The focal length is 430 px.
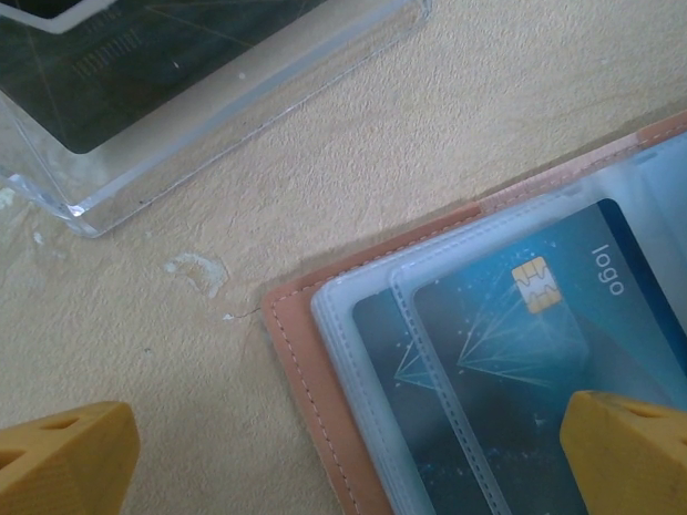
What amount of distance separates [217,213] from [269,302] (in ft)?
0.084

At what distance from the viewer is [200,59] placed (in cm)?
9.7

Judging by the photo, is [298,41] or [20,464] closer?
[20,464]

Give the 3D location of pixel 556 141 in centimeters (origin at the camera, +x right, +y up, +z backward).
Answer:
(5.5, 3.0, -11.0)

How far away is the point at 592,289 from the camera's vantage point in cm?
9.6

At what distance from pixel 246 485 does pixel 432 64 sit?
0.114 m

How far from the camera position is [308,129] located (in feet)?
0.358

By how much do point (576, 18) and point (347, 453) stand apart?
0.126m

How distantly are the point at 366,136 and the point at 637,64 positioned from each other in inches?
2.94

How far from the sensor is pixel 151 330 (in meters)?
0.104

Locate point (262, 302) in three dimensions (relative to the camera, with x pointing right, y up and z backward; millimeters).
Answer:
(-20, -11, -105)

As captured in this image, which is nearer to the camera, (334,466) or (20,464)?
(20,464)

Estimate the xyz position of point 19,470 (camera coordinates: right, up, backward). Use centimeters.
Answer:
(-4.9, -3.2, -6.5)

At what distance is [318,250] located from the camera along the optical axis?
10.6cm

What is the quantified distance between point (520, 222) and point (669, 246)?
0.039 m

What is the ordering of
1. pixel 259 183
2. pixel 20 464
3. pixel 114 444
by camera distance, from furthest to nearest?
pixel 259 183 > pixel 114 444 > pixel 20 464

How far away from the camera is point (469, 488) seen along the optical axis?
0.091m

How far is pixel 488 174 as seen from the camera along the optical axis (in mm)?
109

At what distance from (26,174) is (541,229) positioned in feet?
0.406

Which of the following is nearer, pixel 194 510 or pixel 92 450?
pixel 92 450

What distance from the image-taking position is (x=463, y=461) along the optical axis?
0.091m

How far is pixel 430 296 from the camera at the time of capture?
0.300 feet

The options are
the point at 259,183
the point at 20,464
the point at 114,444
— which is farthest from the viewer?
the point at 259,183
